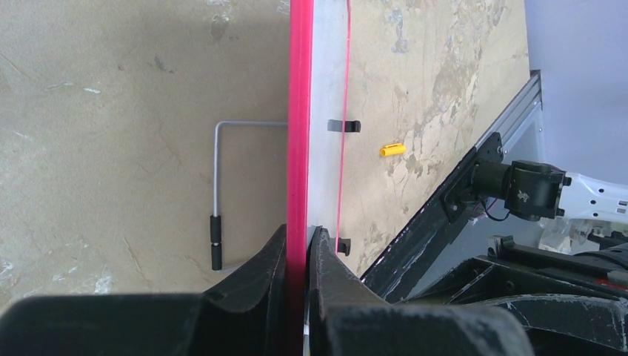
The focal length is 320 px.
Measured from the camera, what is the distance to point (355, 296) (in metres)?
0.075

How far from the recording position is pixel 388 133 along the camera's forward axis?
17.54 inches

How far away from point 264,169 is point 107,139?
142 millimetres

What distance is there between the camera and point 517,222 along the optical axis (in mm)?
770

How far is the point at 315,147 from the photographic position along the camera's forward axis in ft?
0.374

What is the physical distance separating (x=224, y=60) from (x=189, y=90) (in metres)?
0.043

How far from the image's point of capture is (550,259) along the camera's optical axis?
204mm

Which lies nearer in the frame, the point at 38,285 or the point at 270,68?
the point at 38,285

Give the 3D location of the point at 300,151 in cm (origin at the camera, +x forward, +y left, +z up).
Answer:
(9.8, 0.6, 0.9)

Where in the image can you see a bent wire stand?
[216,178]

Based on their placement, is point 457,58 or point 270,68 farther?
point 457,58

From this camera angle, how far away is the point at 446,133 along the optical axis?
0.531 m

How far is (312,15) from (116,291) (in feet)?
0.954

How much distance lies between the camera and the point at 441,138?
1.719 feet

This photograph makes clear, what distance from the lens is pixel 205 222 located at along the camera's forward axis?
311 millimetres

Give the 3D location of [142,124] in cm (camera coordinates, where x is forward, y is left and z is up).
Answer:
(26.1, 14.6, 4.6)

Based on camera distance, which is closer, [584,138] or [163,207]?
[163,207]

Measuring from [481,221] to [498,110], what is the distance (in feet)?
0.751
